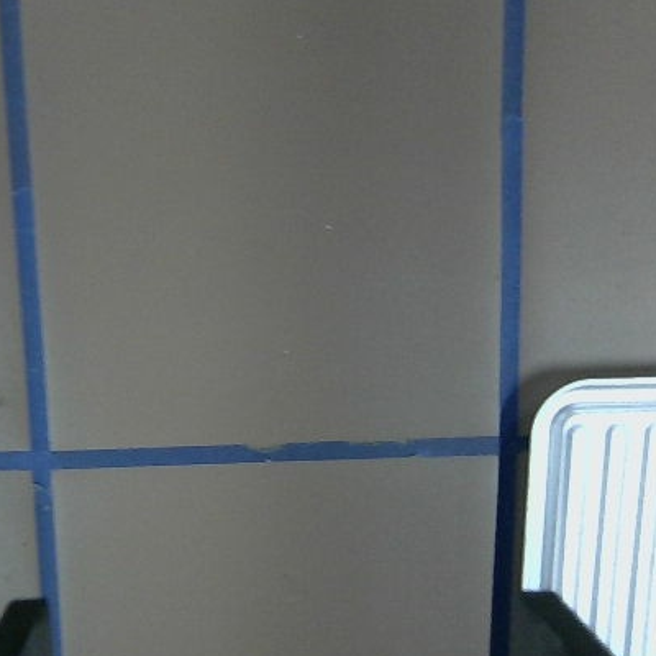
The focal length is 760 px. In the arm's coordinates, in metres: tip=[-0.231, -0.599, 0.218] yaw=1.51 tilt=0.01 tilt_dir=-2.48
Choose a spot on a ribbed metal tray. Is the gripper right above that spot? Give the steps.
Ribbed metal tray: at (635, 464)
Going straight down, the gripper lands at: (248, 402)
Offset right in the image: about 0.200 m
Offset up in the image: about -0.037 m
Image right, in the arm's axes = (cos(yaw), sin(yaw)) = (cos(1.51), sin(1.51)) = (0.061, 0.998)
Image up, in the arm's axes = (-sin(yaw), cos(yaw)) = (-0.998, 0.061)
Move = offset right * image right + offset up * image up = 0.200 * (0.061, 0.998) + (-0.037) * (-0.998, 0.061) = (0.049, 0.197) m
New position = tip + move = (-0.231, -0.599) + (0.049, 0.197) = (-0.182, -0.402) m
Length of the move = sqrt(0.049^2 + 0.197^2) = 0.203 m
Lined up (within 0.02 m)? 0.203 >= 0.02, so no
